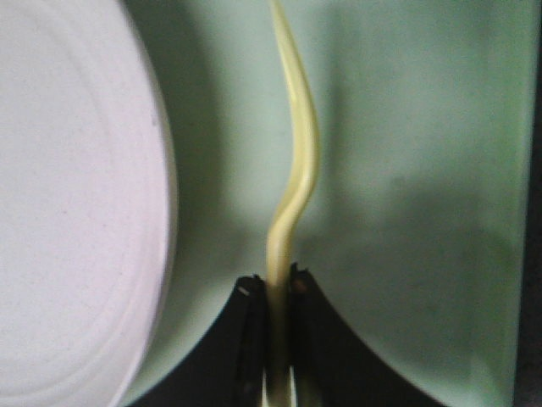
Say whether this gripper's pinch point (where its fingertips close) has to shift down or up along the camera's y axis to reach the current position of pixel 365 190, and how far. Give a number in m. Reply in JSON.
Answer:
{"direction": "up", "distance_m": 0.033}

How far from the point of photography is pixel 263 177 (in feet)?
0.453

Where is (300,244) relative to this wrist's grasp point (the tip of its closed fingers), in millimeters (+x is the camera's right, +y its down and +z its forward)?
(7, -15, 20)

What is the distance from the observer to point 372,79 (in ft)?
0.411

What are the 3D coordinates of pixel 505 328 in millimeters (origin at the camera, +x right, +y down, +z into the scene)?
(68, 39, 121)

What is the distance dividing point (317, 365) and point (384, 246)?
0.065m

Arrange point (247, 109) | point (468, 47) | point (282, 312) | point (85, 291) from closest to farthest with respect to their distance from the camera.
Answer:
point (282, 312) < point (468, 47) < point (247, 109) < point (85, 291)

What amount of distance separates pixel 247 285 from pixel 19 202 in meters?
0.112

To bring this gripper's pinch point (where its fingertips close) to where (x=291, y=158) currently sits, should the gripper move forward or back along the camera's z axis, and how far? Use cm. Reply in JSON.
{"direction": "forward", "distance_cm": 1.8}

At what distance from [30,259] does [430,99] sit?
15.8cm

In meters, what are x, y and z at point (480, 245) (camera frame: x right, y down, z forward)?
(0.061, 0.015, 0.121)

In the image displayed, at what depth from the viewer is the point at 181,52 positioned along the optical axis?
142 mm

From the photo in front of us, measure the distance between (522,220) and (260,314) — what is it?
7.8 cm

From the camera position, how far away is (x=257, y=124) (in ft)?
0.449

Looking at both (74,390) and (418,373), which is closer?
(418,373)

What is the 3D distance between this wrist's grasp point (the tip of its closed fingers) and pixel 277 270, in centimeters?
1.0

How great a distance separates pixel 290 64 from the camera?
0.130 metres

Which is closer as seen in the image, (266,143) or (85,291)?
(266,143)

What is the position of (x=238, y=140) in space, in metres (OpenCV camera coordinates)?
(-0.010, -0.018, 0.139)

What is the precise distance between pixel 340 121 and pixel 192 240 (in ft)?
0.215

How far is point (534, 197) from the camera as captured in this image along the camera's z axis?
0.386 feet

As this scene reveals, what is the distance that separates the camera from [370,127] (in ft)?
0.415

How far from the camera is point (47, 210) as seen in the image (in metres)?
0.163

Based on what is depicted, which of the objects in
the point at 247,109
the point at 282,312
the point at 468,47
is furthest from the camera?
the point at 247,109

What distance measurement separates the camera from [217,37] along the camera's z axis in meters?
0.138

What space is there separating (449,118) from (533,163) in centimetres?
2.6

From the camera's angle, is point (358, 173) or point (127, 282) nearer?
point (358, 173)
